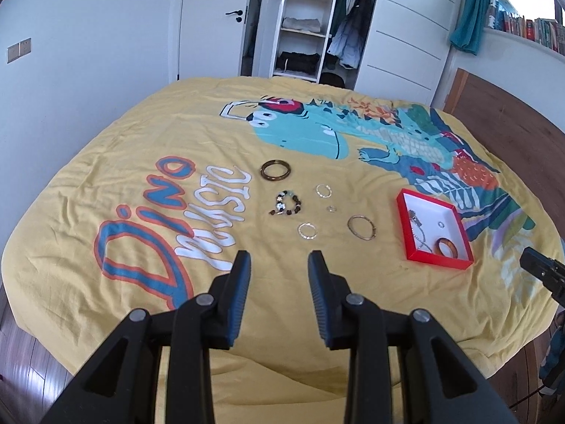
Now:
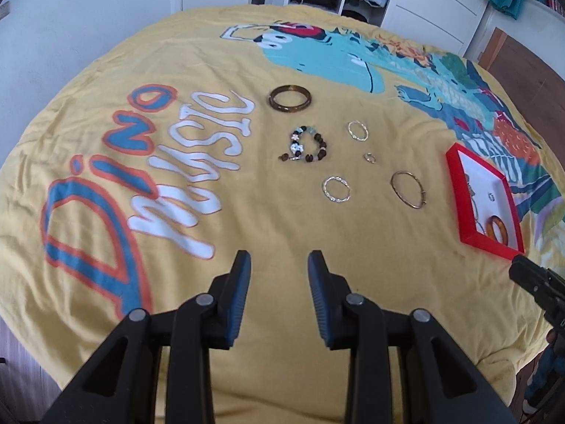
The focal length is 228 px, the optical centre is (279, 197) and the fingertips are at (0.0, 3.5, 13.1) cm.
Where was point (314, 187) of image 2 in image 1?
[292, 230]
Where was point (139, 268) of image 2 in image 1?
[185, 278]
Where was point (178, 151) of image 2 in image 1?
[203, 208]
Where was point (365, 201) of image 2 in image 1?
[327, 237]
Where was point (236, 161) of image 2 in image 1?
[241, 215]
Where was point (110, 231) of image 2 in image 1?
[161, 256]
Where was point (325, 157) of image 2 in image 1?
[299, 211]
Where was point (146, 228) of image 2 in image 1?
[188, 254]
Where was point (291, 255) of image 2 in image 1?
[279, 270]
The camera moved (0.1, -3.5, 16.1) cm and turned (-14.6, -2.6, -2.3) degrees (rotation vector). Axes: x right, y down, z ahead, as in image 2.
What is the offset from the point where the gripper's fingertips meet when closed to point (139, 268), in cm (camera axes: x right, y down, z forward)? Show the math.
Match in image 1: (185, 278)
Lens distortion: too large to triangulate
Depth by eye ≈ 18.7 cm
Right of the camera ≈ -13.9 cm
Down from the camera ≈ 7.0 cm
Offset = (right, down, depth) - fingertips = (-13.9, 7.0, 18.7) - (0.0, 3.5, 13.1) = (-13.9, 3.5, 5.6) cm
Would the fingertips close on that exact spot? no
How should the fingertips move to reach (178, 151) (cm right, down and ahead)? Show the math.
Match in image 1: (203, 208)
Lens distortion: too large to triangulate
Depth by eye ≈ 27.4 cm
Right of the camera ≈ -13.2 cm
Down from the camera ≈ -6.0 cm
Offset = (right, down, depth) - fingertips = (-13.2, -6.0, 27.4) - (0.0, 3.5, 13.1) = (-13.2, -9.5, 14.3) cm
Would the fingertips close on that exact spot? no
